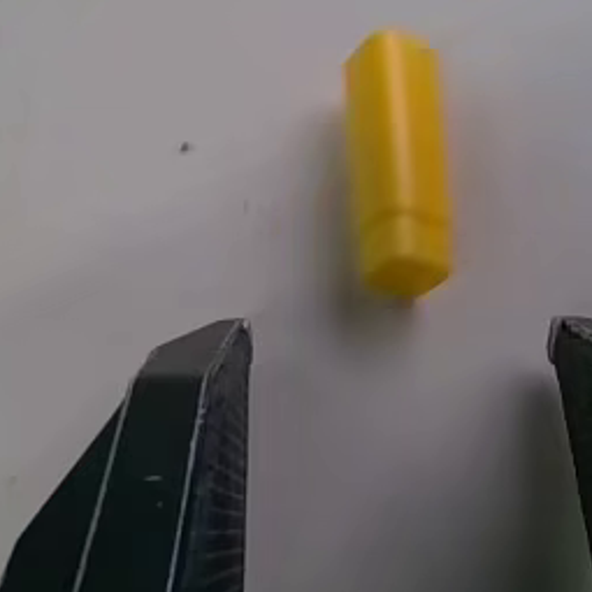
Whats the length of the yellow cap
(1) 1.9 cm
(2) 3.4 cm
2
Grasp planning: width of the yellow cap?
1.2 cm
